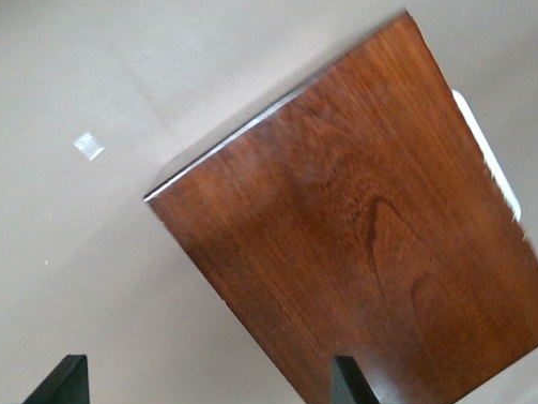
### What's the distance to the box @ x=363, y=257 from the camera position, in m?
It's roughly 0.357 meters from the lens.

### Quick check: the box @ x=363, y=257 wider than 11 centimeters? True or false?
true

